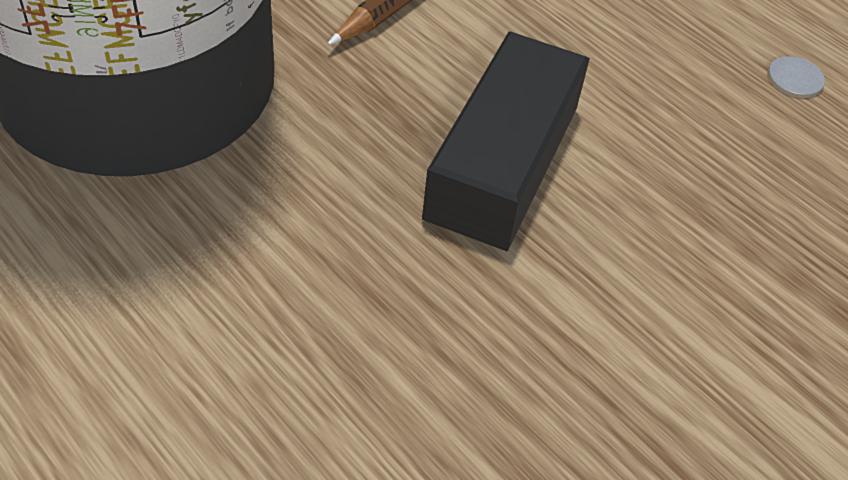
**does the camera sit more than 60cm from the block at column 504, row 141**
No

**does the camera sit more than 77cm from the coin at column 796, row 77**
No

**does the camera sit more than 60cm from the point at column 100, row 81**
No

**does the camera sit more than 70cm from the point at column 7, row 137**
No

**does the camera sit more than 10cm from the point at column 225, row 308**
Yes

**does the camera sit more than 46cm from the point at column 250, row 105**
No

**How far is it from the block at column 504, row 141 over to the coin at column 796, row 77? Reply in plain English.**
Somewhere around 12.3cm.

